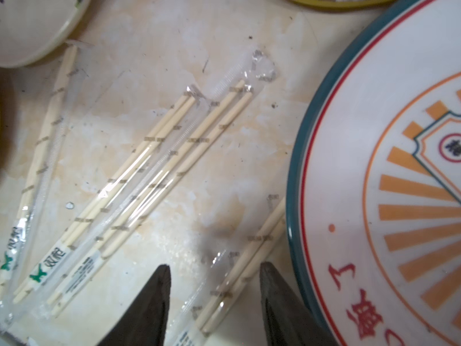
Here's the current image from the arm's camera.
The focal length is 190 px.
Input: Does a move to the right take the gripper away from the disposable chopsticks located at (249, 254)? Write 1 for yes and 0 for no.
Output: 0
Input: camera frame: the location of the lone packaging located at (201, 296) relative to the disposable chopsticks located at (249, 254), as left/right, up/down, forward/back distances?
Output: left by 1.1 inches, down by 1.0 inches, forward by 0.2 inches
